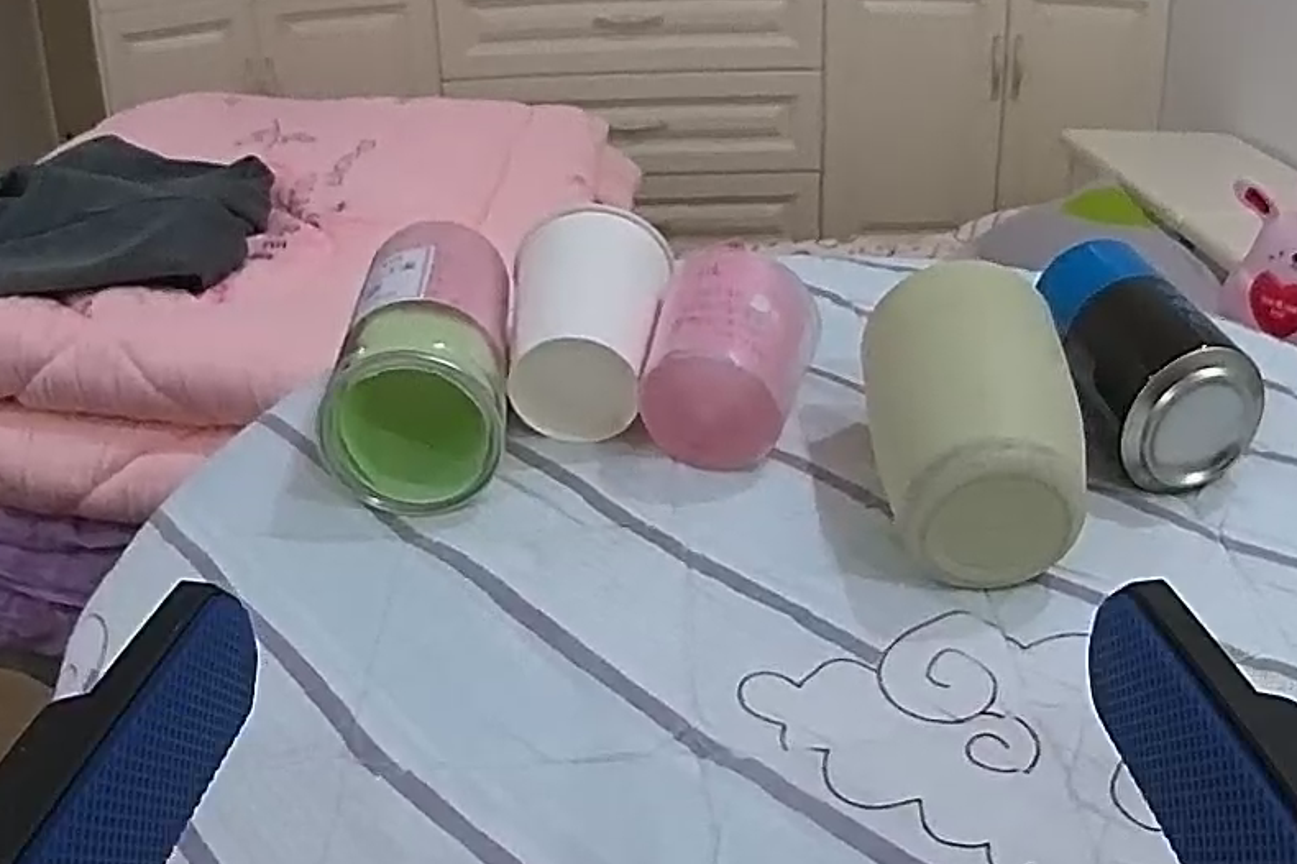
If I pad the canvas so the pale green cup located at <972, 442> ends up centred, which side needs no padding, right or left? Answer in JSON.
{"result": "left"}
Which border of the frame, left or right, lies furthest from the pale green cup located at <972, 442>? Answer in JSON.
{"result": "left"}
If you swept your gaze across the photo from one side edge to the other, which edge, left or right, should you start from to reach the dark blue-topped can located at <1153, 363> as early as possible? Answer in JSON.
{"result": "right"}
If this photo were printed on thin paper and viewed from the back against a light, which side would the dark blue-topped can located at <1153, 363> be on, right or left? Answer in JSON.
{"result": "left"}
